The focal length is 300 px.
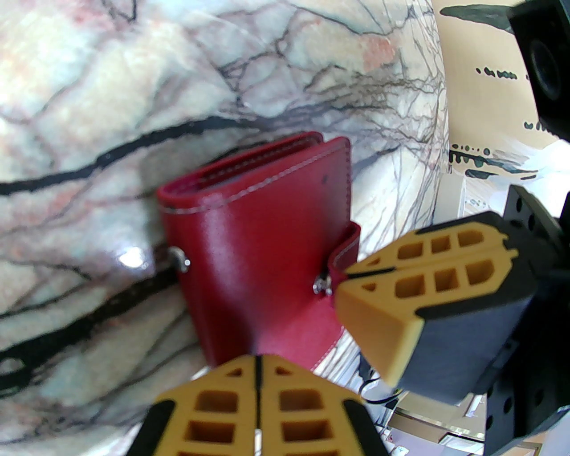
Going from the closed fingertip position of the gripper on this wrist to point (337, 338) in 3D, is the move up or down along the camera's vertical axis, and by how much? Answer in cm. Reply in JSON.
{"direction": "down", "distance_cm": 2.0}

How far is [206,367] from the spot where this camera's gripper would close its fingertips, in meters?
0.02

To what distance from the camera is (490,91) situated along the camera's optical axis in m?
0.33

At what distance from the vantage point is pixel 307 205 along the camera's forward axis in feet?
0.30

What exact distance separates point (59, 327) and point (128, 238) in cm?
3.0

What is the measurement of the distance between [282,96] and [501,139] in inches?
19.65

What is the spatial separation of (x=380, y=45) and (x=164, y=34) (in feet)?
0.49

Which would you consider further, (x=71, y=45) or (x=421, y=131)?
(x=421, y=131)

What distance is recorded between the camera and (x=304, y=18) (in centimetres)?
9.7

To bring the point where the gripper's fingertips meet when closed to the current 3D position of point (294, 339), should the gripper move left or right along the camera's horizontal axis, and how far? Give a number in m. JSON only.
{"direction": "right", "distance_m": 0.019}

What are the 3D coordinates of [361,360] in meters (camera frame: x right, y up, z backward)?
(0.096, -0.131, -0.240)

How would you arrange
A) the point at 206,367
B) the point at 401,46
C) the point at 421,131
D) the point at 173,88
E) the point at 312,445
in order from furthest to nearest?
the point at 421,131 → the point at 401,46 → the point at 206,367 → the point at 173,88 → the point at 312,445

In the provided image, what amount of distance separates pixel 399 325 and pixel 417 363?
0.02 metres

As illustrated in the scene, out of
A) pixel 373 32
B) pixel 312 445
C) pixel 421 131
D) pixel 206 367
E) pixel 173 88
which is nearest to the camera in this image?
pixel 312 445

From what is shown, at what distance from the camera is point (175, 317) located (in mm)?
83

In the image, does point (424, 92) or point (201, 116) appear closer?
point (201, 116)

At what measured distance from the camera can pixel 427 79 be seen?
0.822 ft

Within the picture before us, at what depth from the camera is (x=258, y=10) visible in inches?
3.18

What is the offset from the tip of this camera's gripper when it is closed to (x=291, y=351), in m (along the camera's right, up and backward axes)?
(0.018, -0.008, -0.020)

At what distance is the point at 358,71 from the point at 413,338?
5.05 inches

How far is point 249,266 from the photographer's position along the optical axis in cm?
7.9

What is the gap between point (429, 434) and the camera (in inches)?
73.89

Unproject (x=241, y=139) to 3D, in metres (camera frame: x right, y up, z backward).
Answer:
(-0.005, 0.024, -0.088)

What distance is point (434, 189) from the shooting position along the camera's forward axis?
329 mm

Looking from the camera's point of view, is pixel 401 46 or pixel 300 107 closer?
pixel 300 107

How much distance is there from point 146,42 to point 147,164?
0.03 meters

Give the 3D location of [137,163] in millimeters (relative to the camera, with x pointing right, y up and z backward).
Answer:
(-29, 13, -66)
